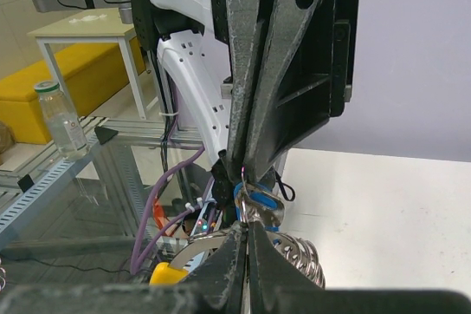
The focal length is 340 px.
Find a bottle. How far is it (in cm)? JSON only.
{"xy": [58, 111], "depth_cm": 69.5}
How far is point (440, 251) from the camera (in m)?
0.502
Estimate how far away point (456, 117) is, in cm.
68.6
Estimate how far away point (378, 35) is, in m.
0.624
